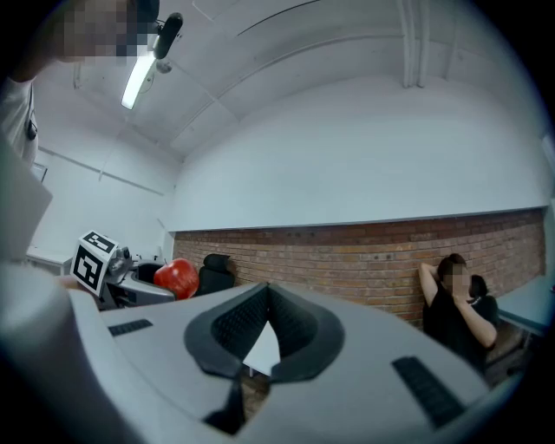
> please estimate depth for the surface at <247, 116>
Measure in centimetres.
150.3 cm
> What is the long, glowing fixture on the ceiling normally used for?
Lighting the room
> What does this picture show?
A wide-angle view from a gripper camera shows dark gripper jaws, a shiny red object beside a cube with black-and-white markers, and people in a room with a brick and white wall.
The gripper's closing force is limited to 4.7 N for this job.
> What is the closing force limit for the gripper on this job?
The gripper's closing force is limited to 4.7 N.
> I'd like the distance from the camera to the apple at <176, 277>. Measure in centimetres.
17.1 cm
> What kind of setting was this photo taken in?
An indoor room
